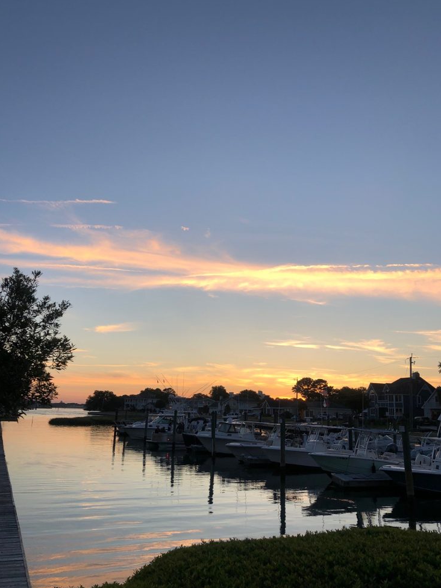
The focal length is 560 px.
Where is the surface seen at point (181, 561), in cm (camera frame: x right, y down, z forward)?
(-67, 458, 951)

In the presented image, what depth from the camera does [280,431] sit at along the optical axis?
4669cm

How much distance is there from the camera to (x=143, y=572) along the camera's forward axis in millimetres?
9611

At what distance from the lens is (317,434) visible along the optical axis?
43.4 m

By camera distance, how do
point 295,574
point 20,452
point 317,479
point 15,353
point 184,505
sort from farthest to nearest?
point 20,452 → point 317,479 → point 184,505 → point 15,353 → point 295,574

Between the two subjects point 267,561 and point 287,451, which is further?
point 287,451

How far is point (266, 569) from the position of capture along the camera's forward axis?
8843 mm

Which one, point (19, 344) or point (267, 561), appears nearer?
point (267, 561)

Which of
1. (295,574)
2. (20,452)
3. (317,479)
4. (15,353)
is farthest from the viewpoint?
(20,452)

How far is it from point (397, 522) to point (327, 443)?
693 inches

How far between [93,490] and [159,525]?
33.3ft

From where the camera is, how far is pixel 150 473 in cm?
4036

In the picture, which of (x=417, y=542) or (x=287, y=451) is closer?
(x=417, y=542)

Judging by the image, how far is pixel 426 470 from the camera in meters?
32.0

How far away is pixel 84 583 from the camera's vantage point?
49.2ft

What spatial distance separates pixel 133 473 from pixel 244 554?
105 feet

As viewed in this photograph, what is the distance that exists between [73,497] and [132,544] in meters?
10.7

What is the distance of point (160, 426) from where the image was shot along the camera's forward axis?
71394 mm

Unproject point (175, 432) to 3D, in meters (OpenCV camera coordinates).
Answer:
(-4.90, 15.18, 60.85)

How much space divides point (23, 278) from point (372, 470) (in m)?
30.1

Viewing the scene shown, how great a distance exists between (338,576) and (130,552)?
1181cm

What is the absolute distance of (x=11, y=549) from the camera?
14440mm

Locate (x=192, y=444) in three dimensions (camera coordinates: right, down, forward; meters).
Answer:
(-3.00, 16.15, 59.59)
